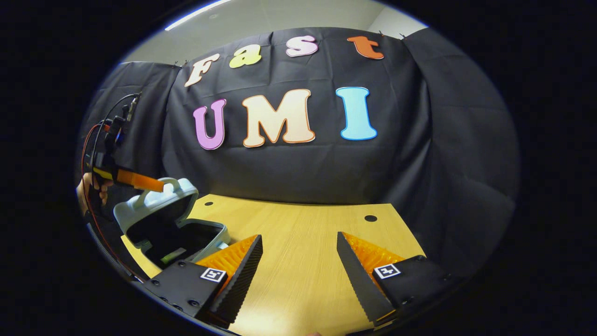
- In this picture, how far from the camera is the table at pixel (303, 224), in centimeters?
- Around 56.2 centimetres.
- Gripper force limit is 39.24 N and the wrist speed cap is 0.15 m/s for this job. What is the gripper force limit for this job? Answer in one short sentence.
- The gripper force limit is 39.24 N.
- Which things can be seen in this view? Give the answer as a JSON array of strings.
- ["table", "case", "gripper fingers", "black curtain", "colourful letters"]
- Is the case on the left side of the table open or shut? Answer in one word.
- Open
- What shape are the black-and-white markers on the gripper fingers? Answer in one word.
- Square
- How far from the camera would you say the point at (313, 94) is, in centimeters?
- Around 61.9 centimetres.
